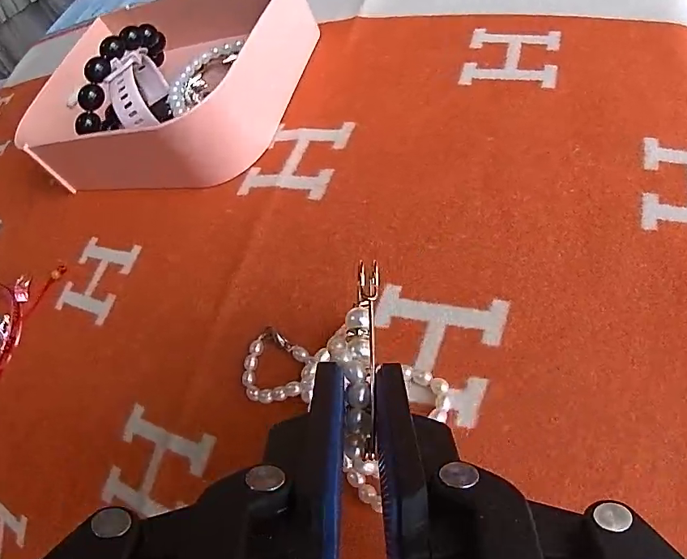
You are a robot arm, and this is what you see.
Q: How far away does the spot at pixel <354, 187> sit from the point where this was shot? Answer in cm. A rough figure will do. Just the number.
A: 21
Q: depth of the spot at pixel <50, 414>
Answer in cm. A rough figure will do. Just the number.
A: 21
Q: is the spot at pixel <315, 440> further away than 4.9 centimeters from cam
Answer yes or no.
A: Yes
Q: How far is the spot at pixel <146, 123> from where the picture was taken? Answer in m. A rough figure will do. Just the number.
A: 0.23
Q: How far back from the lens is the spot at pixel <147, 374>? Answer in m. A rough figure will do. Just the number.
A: 0.20
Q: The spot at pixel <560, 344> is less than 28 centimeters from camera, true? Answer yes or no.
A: Yes
